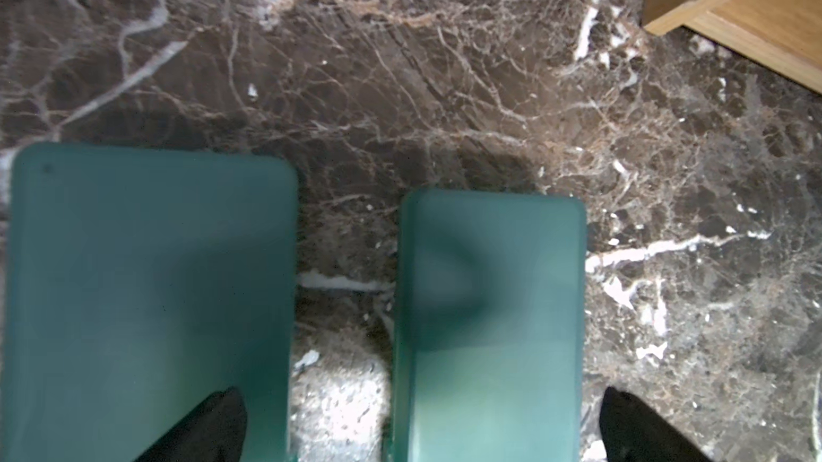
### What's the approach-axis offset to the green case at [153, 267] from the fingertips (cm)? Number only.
1.7

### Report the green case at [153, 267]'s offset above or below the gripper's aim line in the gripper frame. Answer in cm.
3.1 up

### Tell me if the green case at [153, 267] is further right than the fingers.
No

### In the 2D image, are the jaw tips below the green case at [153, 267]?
Yes

